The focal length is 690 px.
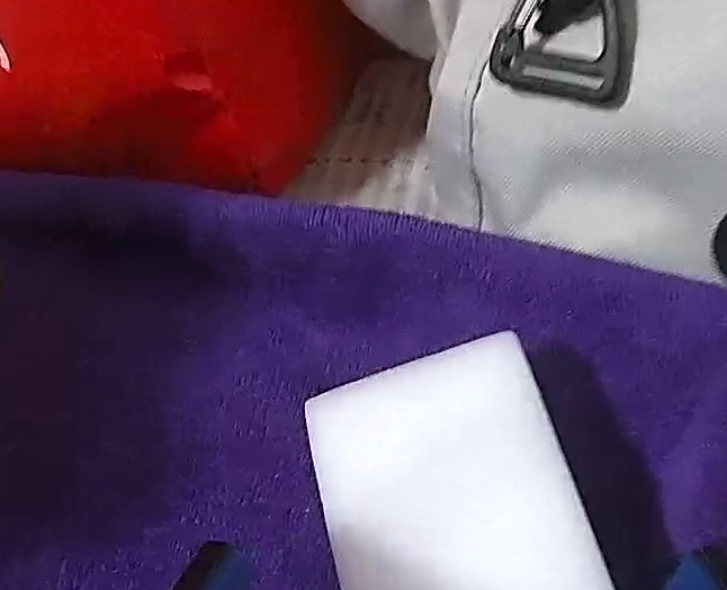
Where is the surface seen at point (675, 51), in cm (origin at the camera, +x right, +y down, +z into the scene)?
(6.3, -5.2, 12.7)

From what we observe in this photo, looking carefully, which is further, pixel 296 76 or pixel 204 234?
pixel 296 76

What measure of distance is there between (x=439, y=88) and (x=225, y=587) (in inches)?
5.11

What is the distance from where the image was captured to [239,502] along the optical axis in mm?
170

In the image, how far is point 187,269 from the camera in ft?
0.672

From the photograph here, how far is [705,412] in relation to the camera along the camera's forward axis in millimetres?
133

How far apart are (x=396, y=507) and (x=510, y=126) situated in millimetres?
91

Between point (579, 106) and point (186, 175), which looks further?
point (186, 175)

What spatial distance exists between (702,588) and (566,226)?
9.6 cm

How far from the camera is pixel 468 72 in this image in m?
0.165

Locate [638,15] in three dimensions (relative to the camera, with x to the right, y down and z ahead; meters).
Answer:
(0.056, -0.061, 0.130)

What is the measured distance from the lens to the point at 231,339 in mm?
197

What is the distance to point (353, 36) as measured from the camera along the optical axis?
26.1 centimetres

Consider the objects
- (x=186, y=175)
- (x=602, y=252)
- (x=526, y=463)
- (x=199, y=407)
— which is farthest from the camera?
(x=186, y=175)

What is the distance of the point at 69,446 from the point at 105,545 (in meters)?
0.035

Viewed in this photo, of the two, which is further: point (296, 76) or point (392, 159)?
point (392, 159)

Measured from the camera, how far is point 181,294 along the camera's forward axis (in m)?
0.208

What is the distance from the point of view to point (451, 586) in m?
0.117

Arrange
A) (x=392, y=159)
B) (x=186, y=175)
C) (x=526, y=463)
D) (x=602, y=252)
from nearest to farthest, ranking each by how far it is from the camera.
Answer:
(x=526, y=463) → (x=602, y=252) → (x=186, y=175) → (x=392, y=159)

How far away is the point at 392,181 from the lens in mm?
238

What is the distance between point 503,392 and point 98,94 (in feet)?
0.472

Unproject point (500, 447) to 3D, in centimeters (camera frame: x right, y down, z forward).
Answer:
(2.6, 3.0, 13.1)

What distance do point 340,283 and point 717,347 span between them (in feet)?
0.311
